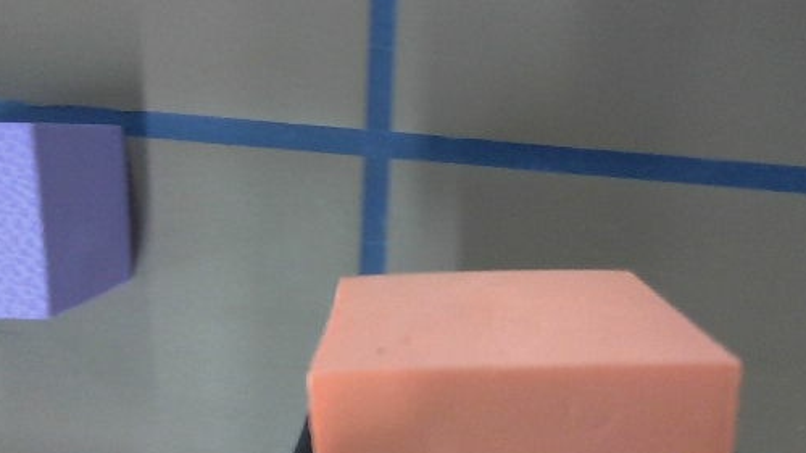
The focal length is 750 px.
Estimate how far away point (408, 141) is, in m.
0.280
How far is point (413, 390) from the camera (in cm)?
10.9
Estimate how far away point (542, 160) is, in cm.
27.9
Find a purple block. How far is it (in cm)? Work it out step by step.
Location: (20, 203)
Endpoints: (22, 124), (22, 316)
Apparent size = 316 - 124 = 192 px
True size ≈ 5.8 cm
Depth = focal length * true size / apparent size = 750 * 5.8 / 192 = 22.7 cm
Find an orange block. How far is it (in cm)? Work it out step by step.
Location: (524, 429)
Endpoints: (315, 444), (732, 444)
Apparent size = 732 - 315 = 417 px
True size ≈ 6.2 cm
Depth = focal length * true size / apparent size = 750 * 6.2 / 417 = 11.2 cm
